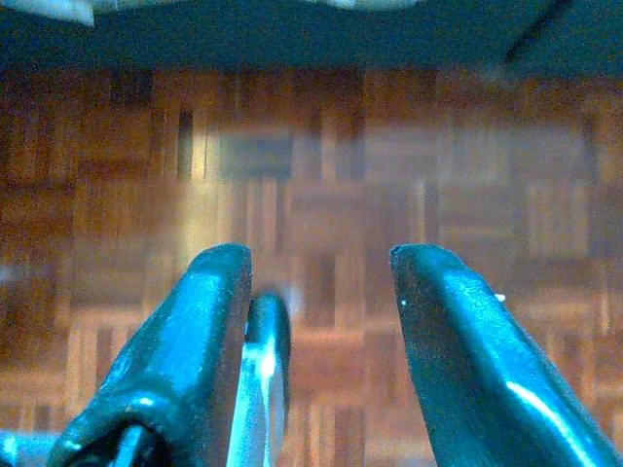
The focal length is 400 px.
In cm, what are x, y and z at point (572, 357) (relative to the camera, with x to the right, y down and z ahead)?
(44.6, 21.7, 66.2)

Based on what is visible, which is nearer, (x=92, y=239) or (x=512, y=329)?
(x=512, y=329)

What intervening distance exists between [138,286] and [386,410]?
478 millimetres

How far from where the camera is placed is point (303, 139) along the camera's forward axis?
68.4cm

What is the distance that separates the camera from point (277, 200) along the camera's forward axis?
681mm

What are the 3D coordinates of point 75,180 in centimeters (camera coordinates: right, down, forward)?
(-42.6, -9.0, 69.5)

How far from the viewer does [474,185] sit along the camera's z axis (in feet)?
2.216

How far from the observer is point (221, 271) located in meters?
0.077

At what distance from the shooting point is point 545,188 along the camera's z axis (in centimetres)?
67.5

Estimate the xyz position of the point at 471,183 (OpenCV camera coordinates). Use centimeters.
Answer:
(27.8, -8.2, 67.6)

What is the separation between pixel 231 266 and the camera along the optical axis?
8.0 centimetres

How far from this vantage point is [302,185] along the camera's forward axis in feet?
2.234

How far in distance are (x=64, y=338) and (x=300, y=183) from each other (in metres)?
0.498

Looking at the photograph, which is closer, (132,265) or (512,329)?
(512,329)

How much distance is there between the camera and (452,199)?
26.56 inches

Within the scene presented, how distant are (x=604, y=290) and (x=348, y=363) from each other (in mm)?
459

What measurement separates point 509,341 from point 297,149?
646 mm

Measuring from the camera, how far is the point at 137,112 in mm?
695

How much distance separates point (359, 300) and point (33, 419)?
613 millimetres

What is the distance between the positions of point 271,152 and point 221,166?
0.091 m
